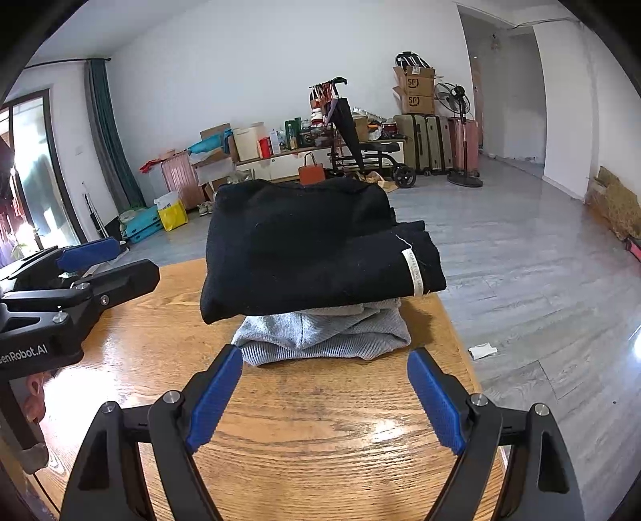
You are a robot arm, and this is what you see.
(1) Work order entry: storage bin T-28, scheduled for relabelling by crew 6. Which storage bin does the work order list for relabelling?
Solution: T-28
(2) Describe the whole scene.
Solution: A folded black garment rests on a folded grey one on a wooden table, with black gripper jaws with blue pads in the foreground. Behind them is a large white-walled room with a grey floor, where suitcases, boxes and household items are gathered along the far wall. A dark curtain hangs beside a glass door on the left.
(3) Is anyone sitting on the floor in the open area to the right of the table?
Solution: No, nobody is sitting there.
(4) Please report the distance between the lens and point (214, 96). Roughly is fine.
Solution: 1886 mm
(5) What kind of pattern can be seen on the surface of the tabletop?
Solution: Wood grain
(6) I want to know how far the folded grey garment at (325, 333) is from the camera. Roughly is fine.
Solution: 310 mm
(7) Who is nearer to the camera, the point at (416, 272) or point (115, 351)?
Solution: the point at (416, 272)
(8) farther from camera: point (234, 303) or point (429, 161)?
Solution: point (429, 161)
